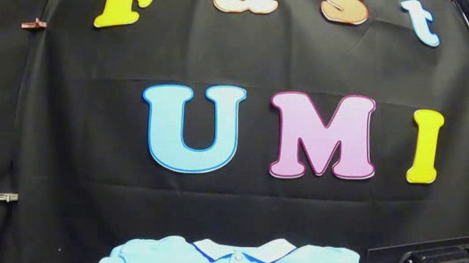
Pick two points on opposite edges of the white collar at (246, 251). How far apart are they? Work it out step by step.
Real size ~ 13.8 cm
Edges: (200, 251), (291, 251)
Size in pixels = 291 - 200 = 91 px
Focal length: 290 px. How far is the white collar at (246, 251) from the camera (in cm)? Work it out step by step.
Distance = focal length * real size / size in pixels = 290 * 13.8 / 91 = 44.0 cm
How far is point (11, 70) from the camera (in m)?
0.788
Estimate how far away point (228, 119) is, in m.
0.916
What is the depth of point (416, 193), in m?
0.921
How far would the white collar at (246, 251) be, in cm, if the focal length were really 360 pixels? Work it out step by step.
Distance = focal length * real size / size in pixels = 360 * 13.8 / 91 = 54.6 cm
